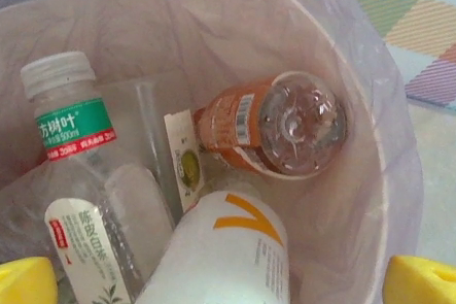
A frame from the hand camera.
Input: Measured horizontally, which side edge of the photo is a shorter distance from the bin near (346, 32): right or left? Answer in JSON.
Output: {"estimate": "right"}
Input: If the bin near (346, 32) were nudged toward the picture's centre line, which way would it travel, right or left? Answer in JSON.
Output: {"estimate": "left"}
